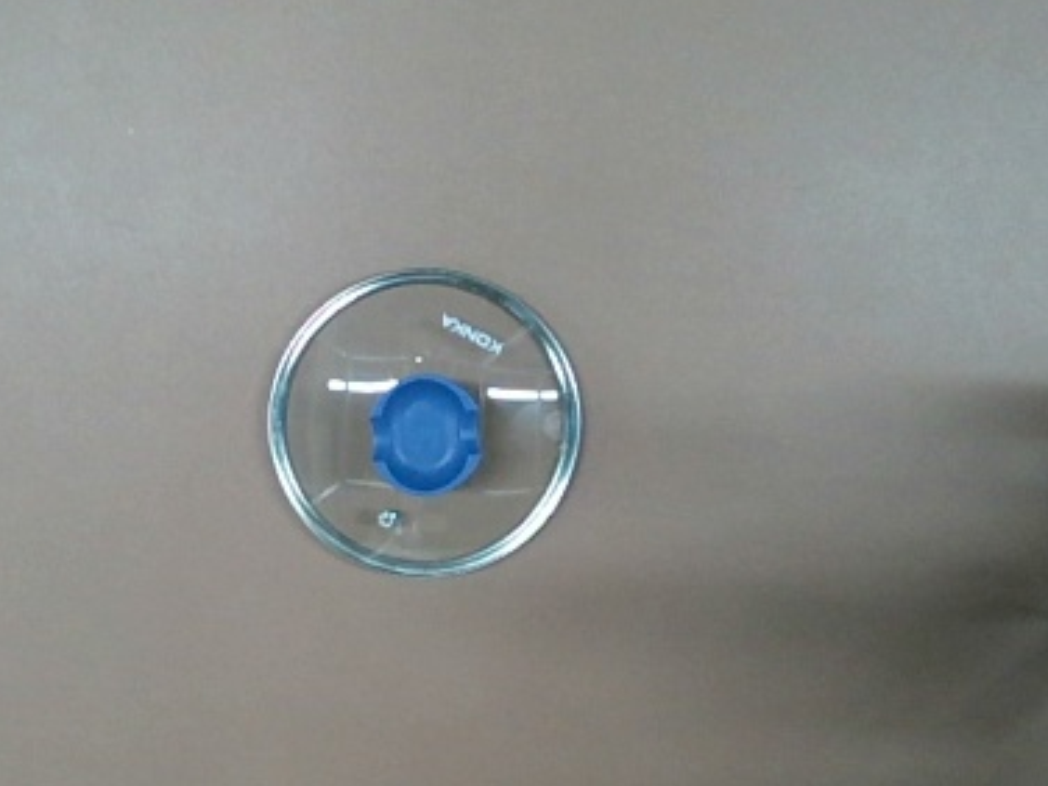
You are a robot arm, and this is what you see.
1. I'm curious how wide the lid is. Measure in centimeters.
17.5 cm
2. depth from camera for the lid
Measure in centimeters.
55.0 cm
